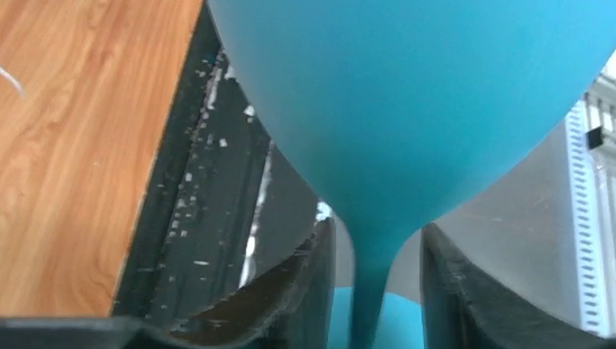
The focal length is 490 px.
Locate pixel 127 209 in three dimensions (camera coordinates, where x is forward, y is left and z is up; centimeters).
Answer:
(39.2, 13.4, -2.7)

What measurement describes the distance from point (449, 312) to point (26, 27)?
1.411 feet

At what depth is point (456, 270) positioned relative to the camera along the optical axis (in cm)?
9.7

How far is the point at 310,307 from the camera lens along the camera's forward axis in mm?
83

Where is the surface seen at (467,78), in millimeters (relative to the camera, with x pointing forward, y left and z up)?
(69, -23, 14)

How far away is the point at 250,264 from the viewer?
16.16 inches

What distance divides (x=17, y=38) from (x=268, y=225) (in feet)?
0.782

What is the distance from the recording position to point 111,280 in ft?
1.221

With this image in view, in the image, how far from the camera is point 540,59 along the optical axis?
0.068 meters

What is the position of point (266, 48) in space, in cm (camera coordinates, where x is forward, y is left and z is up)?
(7.8, 0.6, 2.0)

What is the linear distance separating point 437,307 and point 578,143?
655 mm

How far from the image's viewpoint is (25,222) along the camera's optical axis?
36.4cm

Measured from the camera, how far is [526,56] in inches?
2.64

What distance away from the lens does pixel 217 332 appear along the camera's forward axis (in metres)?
0.070

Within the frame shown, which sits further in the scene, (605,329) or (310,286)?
(605,329)

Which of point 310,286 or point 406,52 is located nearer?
point 406,52

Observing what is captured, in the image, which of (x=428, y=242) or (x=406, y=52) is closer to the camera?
(x=406, y=52)

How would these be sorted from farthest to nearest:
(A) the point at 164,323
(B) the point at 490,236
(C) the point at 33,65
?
(B) the point at 490,236
(C) the point at 33,65
(A) the point at 164,323

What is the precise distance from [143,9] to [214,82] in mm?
87

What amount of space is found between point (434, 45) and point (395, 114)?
0.013 metres

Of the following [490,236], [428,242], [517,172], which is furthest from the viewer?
[517,172]

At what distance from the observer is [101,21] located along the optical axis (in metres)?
0.433

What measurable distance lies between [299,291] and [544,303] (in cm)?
52.1
